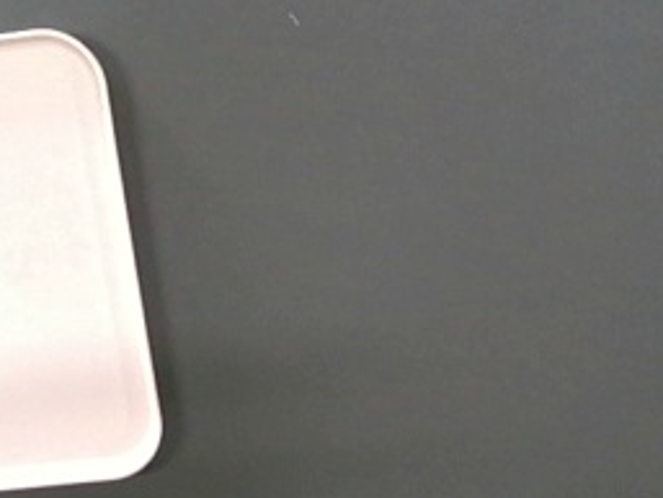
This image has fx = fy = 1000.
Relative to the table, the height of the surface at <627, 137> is 0 in.
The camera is 22 in above the table.
